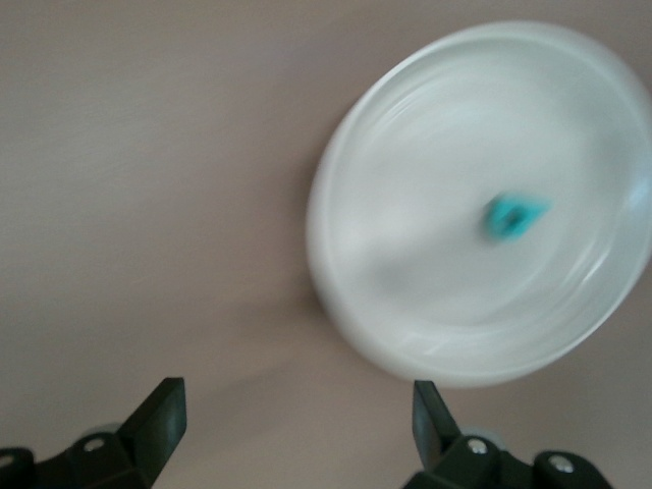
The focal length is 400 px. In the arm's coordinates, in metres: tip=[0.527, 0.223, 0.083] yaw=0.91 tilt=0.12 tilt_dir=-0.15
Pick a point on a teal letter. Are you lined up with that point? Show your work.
Teal letter: at (512, 216)
Going straight down, the gripper lands at: (302, 311)
Error right in the picture ~ 0.127 m
Error up in the picture ~ 0.060 m
Picture right, in the arm's axes = (cos(yaw), sin(yaw)) = (cos(0.91), sin(0.91)) = (0.614, 0.790)
Picture up, in the arm's axes = (-sin(yaw), cos(yaw)) = (-0.790, 0.614)
Move = error right * picture right + error up * picture up = 0.127 * (0.614, 0.790) + 0.060 * (-0.790, 0.614) = (0.031, 0.137) m
Target = tip + move = (0.527, 0.223) + (0.031, 0.137) = (0.558, 0.360) m
Length of the move = sqrt(0.031**2 + 0.137**2) = 0.140 m
Lined up (within 0.02 m)? 0.140 >= 0.02, so no
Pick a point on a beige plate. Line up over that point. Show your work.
Beige plate: at (408, 153)
Going straight down, the gripper lands at: (302, 311)
Error right in the picture ~ 0.062 m
Error up in the picture ~ 0.096 m
Picture right, in the arm's axes = (cos(yaw), sin(yaw)) = (cos(0.91), sin(0.91)) = (0.614, 0.790)
Picture up, in the arm's axes = (-sin(yaw), cos(yaw)) = (-0.790, 0.614)
Move = error right * picture right + error up * picture up = 0.062 * (0.614, 0.790) + 0.096 * (-0.790, 0.614) = (-0.038, 0.108) m
Target = tip + move = (0.527, 0.223) + (-0.038, 0.108) = (0.489, 0.331) m
Length of the move = sqrt((-0.038)**2 + 0.108**2) = 0.114 m
Lined up to begin with (within 0.02 m)? 0.114 >= 0.02, so no
